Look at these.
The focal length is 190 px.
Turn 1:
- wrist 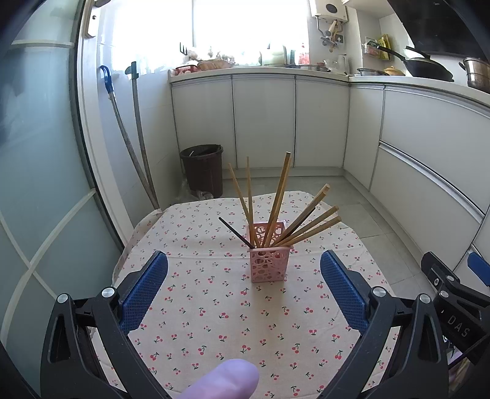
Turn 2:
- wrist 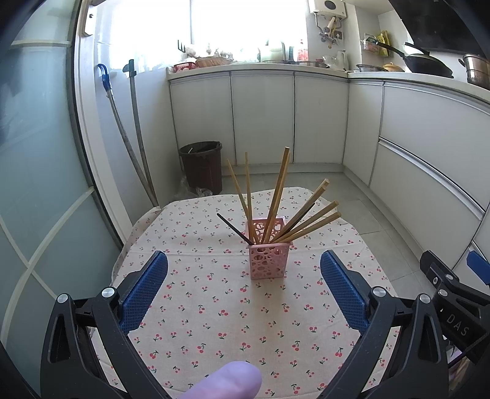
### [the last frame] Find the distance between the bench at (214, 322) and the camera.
275 mm

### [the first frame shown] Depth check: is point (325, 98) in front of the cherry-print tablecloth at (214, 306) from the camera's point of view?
nope

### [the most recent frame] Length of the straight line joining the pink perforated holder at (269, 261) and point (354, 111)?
1189 mm

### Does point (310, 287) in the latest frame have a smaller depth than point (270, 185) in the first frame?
yep

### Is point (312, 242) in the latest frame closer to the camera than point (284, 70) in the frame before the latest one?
yep

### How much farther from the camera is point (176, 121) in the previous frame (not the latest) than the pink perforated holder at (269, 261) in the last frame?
812 mm

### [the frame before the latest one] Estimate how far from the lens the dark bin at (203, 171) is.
1020 mm

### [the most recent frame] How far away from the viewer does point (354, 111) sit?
998 mm

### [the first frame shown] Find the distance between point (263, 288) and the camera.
341 mm

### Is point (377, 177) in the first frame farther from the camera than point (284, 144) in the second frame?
nope

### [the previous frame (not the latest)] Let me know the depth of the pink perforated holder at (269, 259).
314 mm

